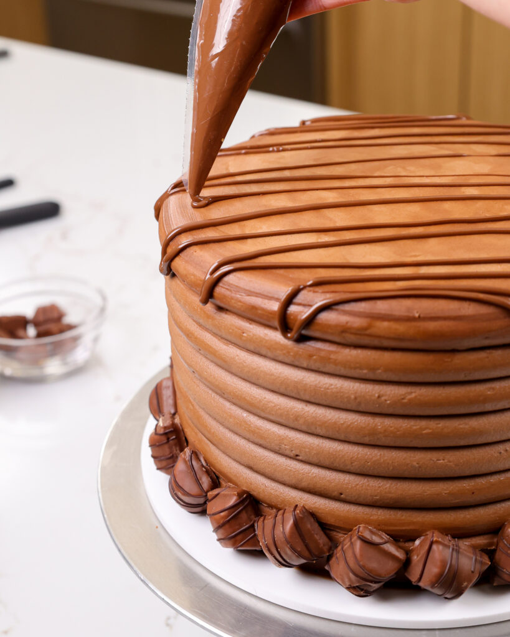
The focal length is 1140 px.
camera depth of the chocolate wafer candy at x=445, y=565: 45.4 cm
point x=328, y=361 distance from lens: 44.1 cm
point-to-point distance point x=219, y=209–the chocolate wafer candy at x=445, y=565: 18.0 cm
depth reading for point x=217, y=311: 46.6 cm
